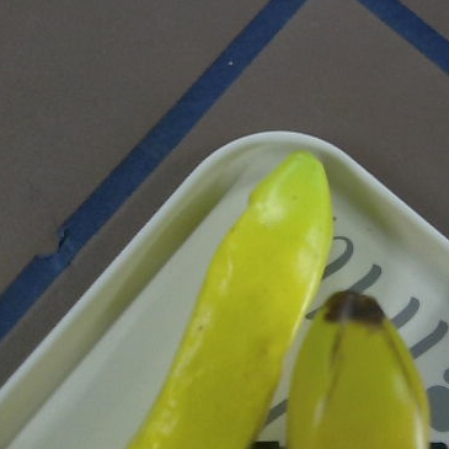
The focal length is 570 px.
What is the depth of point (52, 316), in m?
0.20
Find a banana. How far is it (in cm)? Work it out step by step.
Pixel: (357, 399)
Edge pixels: (292, 375), (418, 375)
Size in pixels = 418 - 292 = 126 px
True size ≈ 3.2 cm
Depth = focal length * true size / size in pixels = 570 * 3.2 / 126 = 14.5 cm
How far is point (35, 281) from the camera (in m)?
0.20
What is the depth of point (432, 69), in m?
0.24
